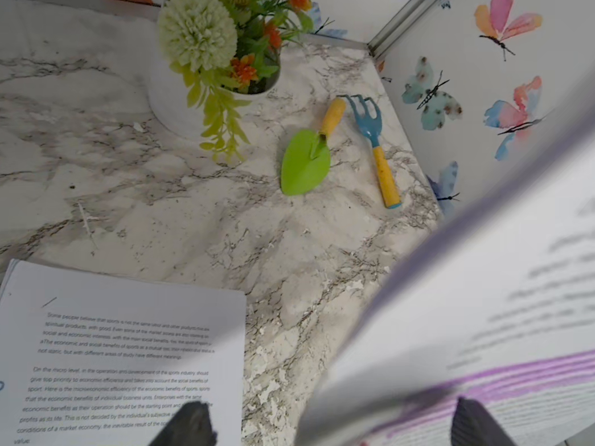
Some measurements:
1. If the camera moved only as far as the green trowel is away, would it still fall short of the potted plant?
No.
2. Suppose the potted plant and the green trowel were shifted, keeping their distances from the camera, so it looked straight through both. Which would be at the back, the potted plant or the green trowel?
The green trowel.
